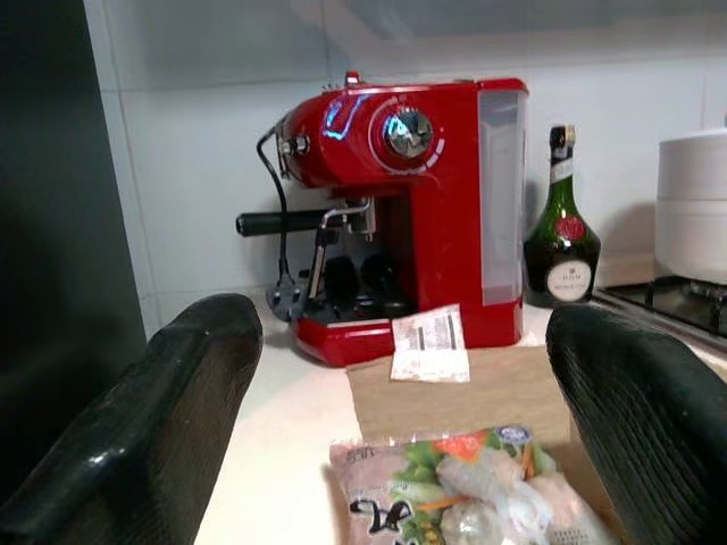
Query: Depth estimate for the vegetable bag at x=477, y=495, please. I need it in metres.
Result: It's about 0.227 m away.
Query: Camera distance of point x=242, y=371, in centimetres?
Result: 9.0 cm or so.
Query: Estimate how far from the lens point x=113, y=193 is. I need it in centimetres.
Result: The camera is 56.2 cm from point x=113, y=193.
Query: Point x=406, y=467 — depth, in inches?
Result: It's roughly 9.9 in from the lens.
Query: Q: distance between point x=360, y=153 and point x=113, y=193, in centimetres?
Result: approx 32.5 cm
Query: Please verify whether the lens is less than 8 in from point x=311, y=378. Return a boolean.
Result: false
